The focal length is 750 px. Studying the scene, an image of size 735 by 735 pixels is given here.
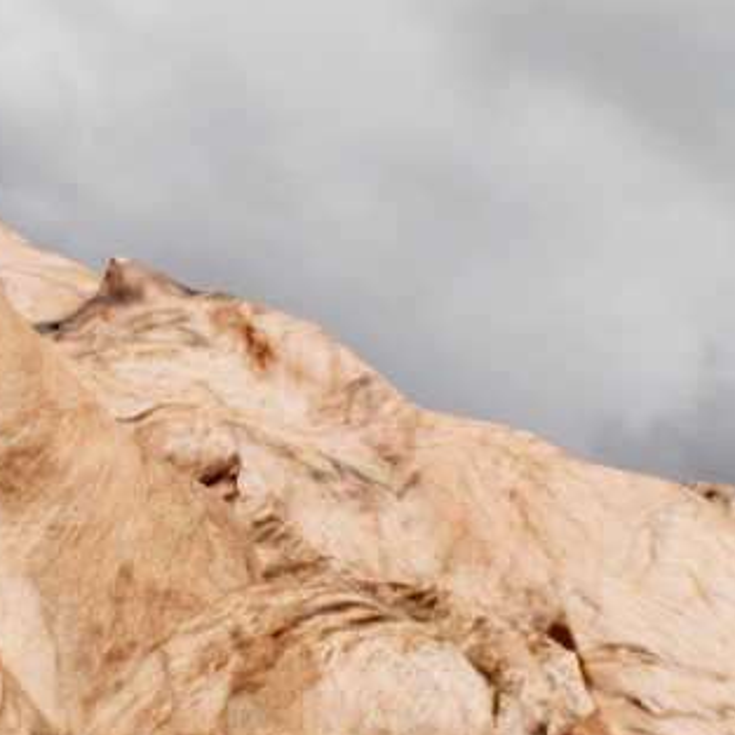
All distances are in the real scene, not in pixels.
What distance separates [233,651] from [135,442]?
342 centimetres

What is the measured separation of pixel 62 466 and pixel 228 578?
3.36m

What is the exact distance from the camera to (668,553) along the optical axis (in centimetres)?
2286

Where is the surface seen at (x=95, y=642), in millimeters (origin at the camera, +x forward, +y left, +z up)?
(9265, 3591, -3635)

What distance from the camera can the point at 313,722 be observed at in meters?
9.17

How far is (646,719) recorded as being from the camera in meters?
16.6

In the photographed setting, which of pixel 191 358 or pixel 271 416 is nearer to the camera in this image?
pixel 271 416

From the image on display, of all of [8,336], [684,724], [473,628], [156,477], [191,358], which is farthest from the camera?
[191,358]

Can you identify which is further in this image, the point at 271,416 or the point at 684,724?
the point at 271,416

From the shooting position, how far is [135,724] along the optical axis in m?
9.41

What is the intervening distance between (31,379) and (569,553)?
58.7 feet

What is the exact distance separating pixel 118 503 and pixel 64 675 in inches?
91.6

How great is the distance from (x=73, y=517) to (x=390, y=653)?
14.8ft

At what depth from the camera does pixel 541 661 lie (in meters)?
14.0

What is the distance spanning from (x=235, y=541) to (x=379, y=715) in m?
4.12

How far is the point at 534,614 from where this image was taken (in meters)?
20.4

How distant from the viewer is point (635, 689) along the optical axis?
57.3 feet

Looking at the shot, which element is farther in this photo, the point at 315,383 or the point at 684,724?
the point at 315,383

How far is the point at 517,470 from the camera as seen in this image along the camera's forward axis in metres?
26.6

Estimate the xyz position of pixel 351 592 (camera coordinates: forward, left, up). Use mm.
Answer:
(11779, 318, -3618)

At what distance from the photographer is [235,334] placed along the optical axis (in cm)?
3349

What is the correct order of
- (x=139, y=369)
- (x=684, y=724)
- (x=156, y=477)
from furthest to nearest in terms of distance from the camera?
(x=139, y=369) > (x=684, y=724) > (x=156, y=477)

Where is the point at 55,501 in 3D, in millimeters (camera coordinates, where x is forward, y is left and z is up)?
(9204, 4076, -1766)
